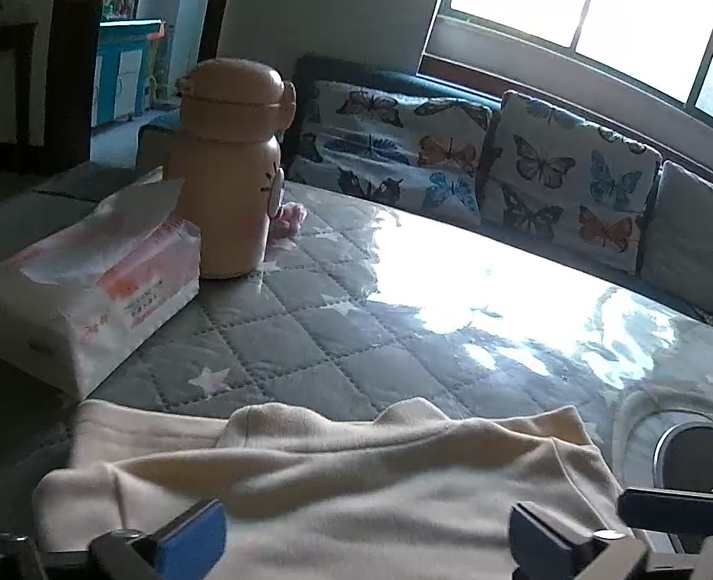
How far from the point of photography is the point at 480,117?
1.67 m

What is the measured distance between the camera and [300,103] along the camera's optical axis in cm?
173.4

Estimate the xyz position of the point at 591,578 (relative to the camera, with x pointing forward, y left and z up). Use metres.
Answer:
(0.076, -0.043, -0.050)

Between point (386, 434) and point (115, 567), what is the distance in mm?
174

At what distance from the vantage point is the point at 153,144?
1224 millimetres

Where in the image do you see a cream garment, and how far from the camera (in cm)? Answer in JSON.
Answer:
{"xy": [365, 520], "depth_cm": 19.3}

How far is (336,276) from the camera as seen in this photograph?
412 mm

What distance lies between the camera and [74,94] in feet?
7.01

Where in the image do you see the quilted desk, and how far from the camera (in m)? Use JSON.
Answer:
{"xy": [296, 338], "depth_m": 0.329}

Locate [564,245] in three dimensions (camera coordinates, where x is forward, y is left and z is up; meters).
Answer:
(1.660, -0.698, 0.167)

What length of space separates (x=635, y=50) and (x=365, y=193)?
187.2 centimetres

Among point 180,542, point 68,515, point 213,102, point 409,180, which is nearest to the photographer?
point 180,542

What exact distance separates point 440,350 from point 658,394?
0.20m

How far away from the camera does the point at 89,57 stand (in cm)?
212.6

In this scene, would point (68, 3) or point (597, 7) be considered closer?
point (68, 3)

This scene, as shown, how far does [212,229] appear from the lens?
344 mm

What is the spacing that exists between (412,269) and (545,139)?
55.85 inches

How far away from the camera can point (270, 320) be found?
0.34m

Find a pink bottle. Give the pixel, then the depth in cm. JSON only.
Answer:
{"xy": [229, 171], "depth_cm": 33.3}

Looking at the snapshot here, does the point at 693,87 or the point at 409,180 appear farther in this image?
the point at 693,87
